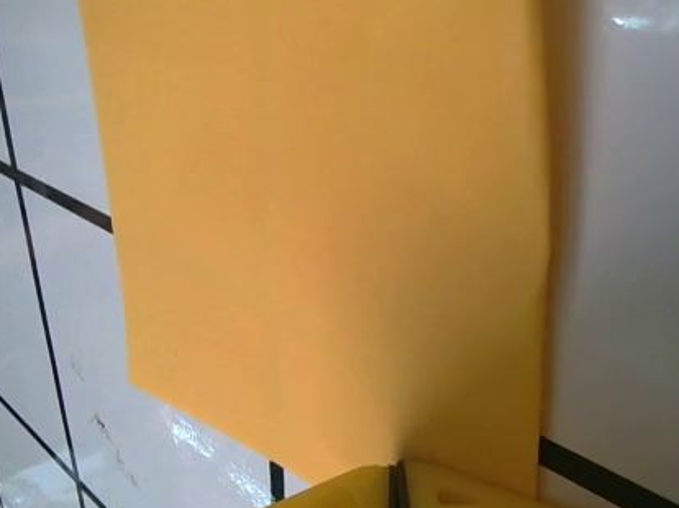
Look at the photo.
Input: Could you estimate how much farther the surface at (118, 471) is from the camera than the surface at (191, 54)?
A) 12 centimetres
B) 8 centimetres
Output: B)
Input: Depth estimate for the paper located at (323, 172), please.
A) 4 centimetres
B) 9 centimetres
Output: B)
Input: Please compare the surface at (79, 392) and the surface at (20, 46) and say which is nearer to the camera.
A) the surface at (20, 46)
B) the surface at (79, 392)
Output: A)
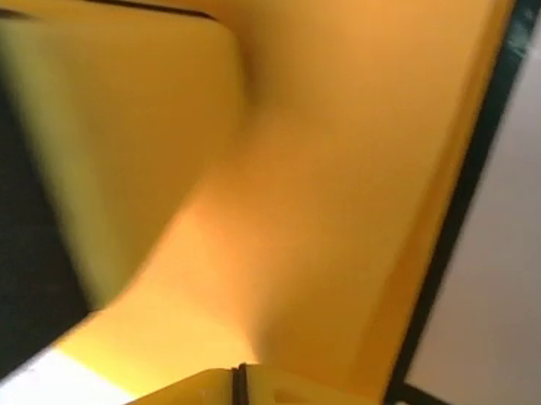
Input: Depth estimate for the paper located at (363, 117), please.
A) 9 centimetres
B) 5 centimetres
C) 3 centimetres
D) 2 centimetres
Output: A)
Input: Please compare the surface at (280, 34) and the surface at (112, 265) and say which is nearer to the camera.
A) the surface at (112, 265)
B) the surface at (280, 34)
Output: A)
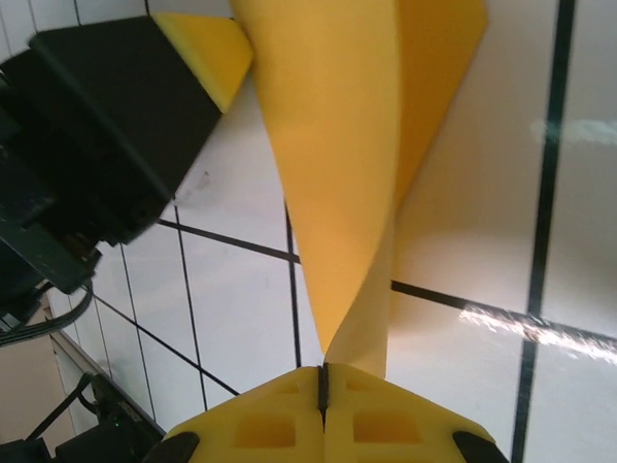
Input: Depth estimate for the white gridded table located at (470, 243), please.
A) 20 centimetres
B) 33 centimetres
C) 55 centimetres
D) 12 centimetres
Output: D)
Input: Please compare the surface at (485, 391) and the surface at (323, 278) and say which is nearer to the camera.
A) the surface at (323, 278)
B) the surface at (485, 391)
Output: B)
